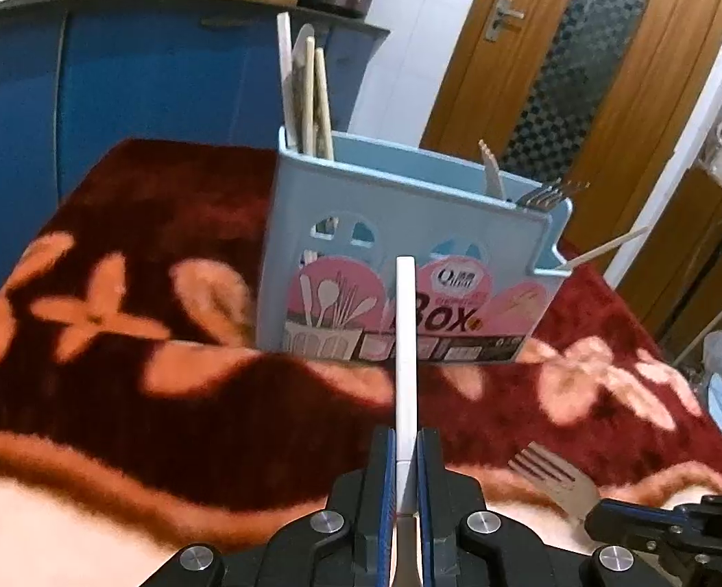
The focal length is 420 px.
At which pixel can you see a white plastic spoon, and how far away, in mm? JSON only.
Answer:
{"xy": [407, 353], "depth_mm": 133}

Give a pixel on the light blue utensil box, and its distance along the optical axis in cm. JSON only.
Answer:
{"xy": [402, 209], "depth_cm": 19.4}

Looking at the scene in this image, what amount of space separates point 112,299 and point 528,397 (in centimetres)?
27.8

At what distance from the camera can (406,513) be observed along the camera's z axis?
0.331ft

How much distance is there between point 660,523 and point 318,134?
0.257m

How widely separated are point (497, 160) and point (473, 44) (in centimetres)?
44.8

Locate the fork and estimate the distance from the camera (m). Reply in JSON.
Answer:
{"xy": [554, 476], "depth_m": 0.200}

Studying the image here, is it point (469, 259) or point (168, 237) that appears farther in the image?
point (168, 237)

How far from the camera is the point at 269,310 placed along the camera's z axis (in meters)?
0.226

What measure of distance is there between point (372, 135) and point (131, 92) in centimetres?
112.2

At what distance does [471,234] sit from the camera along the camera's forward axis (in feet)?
0.678

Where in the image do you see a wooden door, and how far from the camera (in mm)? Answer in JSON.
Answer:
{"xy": [591, 38], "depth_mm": 1110}

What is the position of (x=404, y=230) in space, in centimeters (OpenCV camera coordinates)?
(2.0, -3.0, 20.0)

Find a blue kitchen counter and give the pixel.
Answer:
(41, 85)

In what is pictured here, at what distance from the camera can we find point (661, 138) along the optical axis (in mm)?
1153

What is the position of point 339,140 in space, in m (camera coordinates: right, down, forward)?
(-0.014, -0.087, 0.229)

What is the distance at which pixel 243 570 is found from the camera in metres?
0.065

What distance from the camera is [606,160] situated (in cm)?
128.6

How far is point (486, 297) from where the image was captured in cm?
23.5

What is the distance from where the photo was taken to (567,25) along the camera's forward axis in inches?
44.10

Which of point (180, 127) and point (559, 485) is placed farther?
point (180, 127)

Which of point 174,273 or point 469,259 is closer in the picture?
point 469,259
